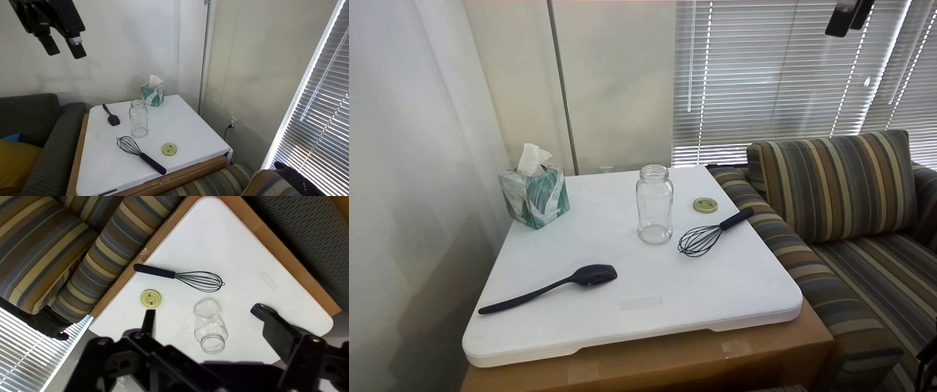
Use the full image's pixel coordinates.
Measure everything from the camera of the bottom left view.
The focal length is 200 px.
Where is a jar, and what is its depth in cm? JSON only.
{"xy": [212, 329], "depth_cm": 50.6}
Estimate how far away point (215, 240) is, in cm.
54.4
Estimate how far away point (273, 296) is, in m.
0.618
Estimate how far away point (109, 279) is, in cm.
67.7
